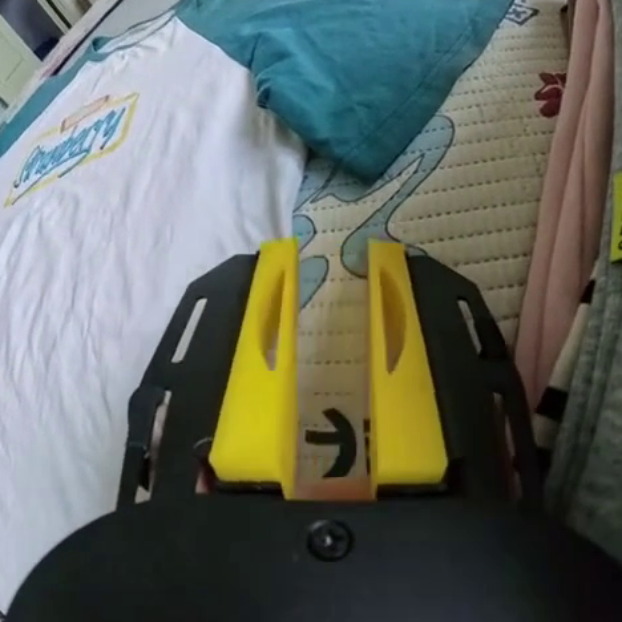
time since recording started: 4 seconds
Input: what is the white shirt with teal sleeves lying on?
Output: a cream quilted, patterned cover
Input: From the camera's point of view, is the spot at (162, 206) or the patterned mat seen at (456, 190) farther away? Reply in plain English.
Output: The spot at (162, 206) is further.
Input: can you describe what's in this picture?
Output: a black gripper with yellow fingers is held over a cream quilted surface with a white and teal shirt on the left and pink and gray fabric on the right.
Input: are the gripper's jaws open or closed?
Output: open
Input: Please tell me whether the shirt seen at (96, 270) or the spot at (342, 455) is farther from the camera. Reply in plain English.
Output: The shirt seen at (96, 270) is further away.
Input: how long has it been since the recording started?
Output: it's been 4 seconds since the recording started.
